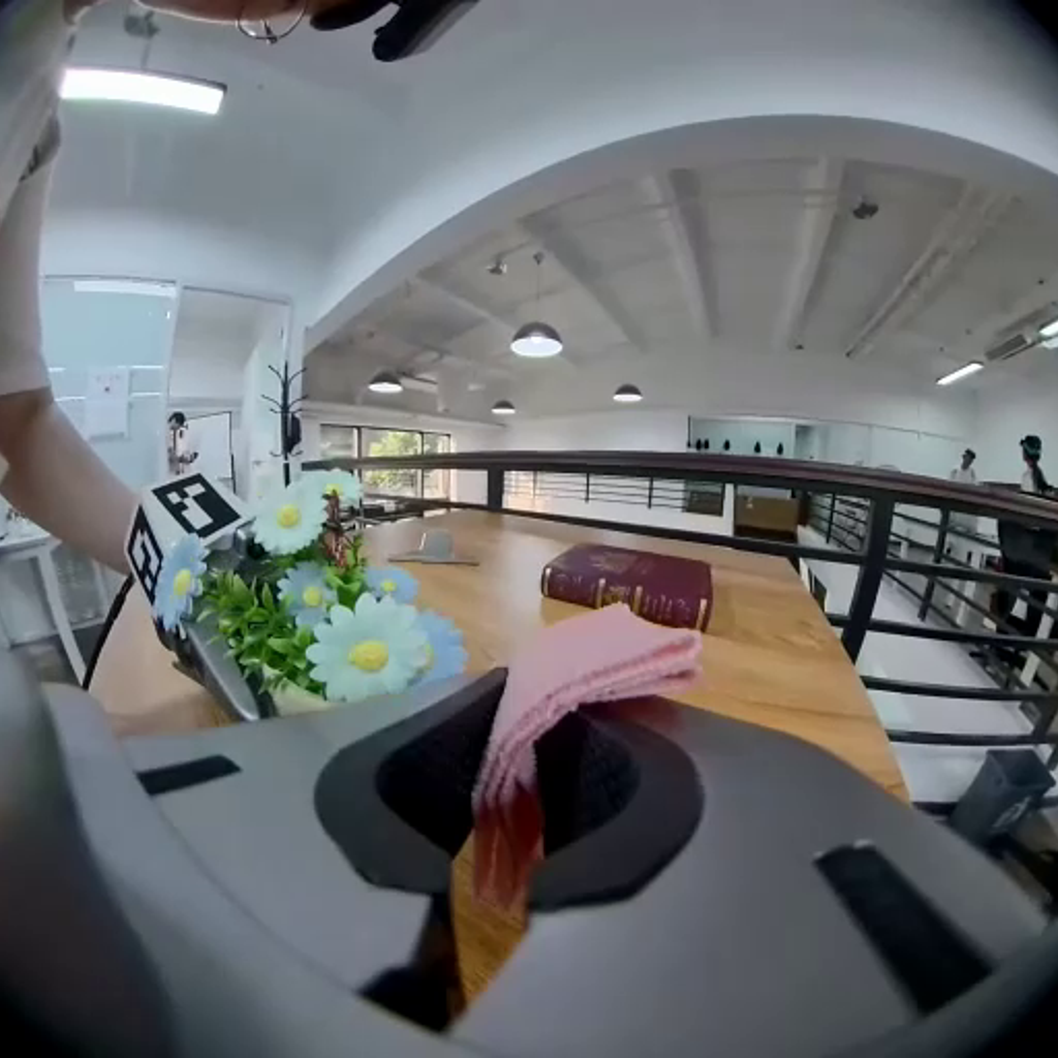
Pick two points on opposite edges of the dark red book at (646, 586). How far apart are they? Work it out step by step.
Physical span ≈ 22.2 cm
Edge pixels: (544, 569), (713, 598)
Apparent span = √((713 − 544)² + (598 − 569)²) = 171 px
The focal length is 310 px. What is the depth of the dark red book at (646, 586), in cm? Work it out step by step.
Depth = focal length × physical span / apparent span = 310 × 22.2 / 171 = 40.2 cm
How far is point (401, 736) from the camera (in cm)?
6.0
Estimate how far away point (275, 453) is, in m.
2.10
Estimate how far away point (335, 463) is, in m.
2.05
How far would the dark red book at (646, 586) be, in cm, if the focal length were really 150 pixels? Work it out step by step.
Depth = focal length × physical span / apparent span = 150 × 22.2 / 171 = 19.5 cm
